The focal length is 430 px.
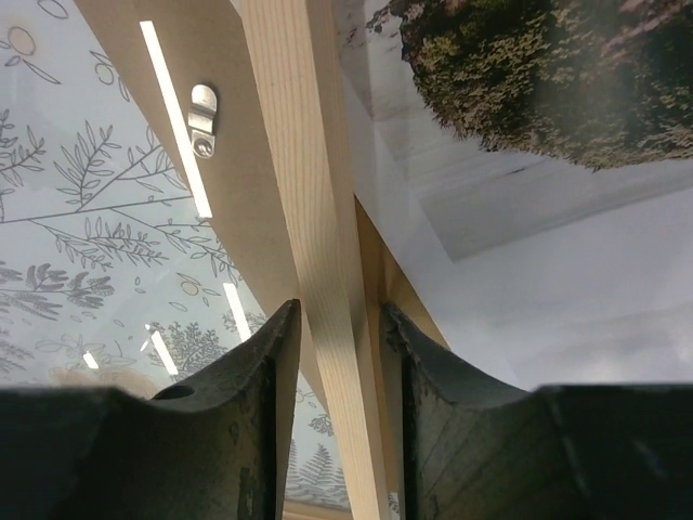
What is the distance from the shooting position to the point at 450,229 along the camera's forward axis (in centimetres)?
12.8

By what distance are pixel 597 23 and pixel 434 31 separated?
0.115 feet

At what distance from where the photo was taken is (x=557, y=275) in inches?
5.14

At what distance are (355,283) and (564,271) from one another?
6.4 cm

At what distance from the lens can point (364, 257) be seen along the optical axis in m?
0.141

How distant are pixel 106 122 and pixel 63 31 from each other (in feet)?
0.087

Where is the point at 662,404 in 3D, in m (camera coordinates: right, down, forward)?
(0.025, 0.011, 0.033)

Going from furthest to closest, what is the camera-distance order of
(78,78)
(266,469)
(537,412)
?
1. (78,78)
2. (266,469)
3. (537,412)

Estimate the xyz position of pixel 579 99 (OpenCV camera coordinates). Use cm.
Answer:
(5.7, -3.9, 10.1)

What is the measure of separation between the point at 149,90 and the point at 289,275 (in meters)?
0.074

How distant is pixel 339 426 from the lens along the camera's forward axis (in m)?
0.171

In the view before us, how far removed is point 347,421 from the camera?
16.8 centimetres

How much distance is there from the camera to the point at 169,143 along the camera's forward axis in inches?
5.34

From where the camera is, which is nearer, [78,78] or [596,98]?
[596,98]

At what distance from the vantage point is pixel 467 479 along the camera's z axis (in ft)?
0.172

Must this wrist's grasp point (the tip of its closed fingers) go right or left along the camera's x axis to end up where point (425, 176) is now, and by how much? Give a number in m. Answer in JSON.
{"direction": "right", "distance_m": 0.025}

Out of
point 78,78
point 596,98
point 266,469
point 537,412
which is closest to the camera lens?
point 537,412

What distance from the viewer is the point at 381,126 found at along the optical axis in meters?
0.115

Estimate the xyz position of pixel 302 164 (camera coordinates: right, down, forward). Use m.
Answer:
(-0.011, -0.025, 0.110)

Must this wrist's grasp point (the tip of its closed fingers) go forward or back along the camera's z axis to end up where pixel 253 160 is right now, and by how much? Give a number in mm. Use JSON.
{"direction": "back", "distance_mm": 19}

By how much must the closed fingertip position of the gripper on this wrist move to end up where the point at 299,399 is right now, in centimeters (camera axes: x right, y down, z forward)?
(-2.0, 4.8, 5.3)

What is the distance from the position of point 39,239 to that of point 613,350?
227mm

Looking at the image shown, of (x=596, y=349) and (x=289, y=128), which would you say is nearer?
(x=289, y=128)

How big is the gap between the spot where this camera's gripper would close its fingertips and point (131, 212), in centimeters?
8.6

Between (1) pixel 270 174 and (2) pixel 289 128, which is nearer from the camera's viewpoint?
(2) pixel 289 128

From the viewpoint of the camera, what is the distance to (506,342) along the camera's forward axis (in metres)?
0.151

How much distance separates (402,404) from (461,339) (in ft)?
0.236
